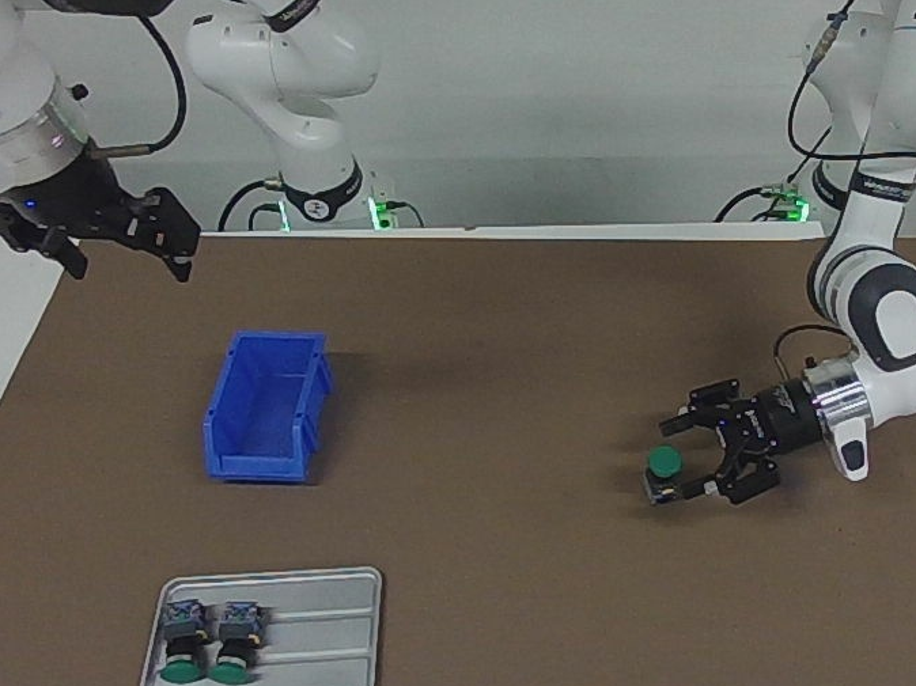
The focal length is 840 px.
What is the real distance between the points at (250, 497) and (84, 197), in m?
0.456
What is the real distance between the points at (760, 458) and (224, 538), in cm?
60.8
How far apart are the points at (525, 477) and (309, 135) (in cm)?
59.9
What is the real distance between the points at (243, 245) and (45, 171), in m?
0.666
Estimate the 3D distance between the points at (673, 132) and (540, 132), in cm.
29.5
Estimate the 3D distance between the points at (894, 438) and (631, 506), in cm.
34.4
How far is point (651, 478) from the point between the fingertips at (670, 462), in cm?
4.3
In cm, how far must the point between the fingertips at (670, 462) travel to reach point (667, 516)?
7.5
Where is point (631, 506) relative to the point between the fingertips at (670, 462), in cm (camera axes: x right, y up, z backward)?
-4.2, -5.5, -4.6
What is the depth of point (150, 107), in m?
1.742
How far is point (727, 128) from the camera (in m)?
1.847
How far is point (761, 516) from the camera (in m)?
0.980
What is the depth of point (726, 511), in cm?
98.7
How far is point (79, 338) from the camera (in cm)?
111.5
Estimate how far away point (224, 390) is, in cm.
99.2
